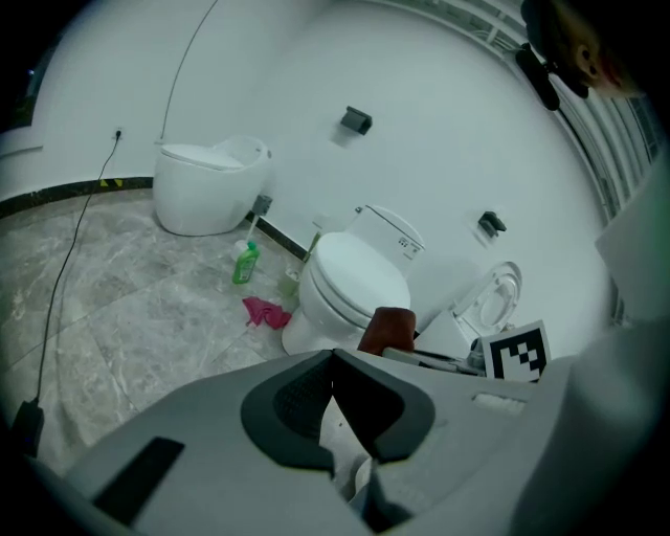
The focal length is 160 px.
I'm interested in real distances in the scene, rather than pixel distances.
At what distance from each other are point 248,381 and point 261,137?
157.3cm

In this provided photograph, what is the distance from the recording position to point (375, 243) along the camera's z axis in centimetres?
75.8

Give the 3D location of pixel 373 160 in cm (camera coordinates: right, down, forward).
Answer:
(26.8, -72.1, 91.0)

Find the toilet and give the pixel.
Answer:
(351, 276)

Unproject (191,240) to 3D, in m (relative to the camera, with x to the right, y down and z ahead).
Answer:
(-0.801, -0.166, 0.714)

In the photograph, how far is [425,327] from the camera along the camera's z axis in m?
1.146

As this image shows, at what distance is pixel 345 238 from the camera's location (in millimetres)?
607

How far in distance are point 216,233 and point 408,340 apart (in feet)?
3.765

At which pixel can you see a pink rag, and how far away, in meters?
(268, 311), 0.672 meters

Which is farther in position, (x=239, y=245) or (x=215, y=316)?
(x=239, y=245)

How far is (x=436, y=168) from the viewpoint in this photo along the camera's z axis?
2.682 feet

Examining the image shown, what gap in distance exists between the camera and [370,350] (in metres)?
0.214

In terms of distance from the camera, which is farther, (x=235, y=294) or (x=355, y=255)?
(x=235, y=294)

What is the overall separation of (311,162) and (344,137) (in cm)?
29.3

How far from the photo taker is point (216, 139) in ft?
3.196

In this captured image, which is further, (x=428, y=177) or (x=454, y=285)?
(x=454, y=285)

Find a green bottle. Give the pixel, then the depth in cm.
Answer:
(245, 261), 65.2 cm

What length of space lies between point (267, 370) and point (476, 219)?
1.328 m

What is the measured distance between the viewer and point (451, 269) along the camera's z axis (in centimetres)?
97.6

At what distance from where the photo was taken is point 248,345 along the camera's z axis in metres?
0.519
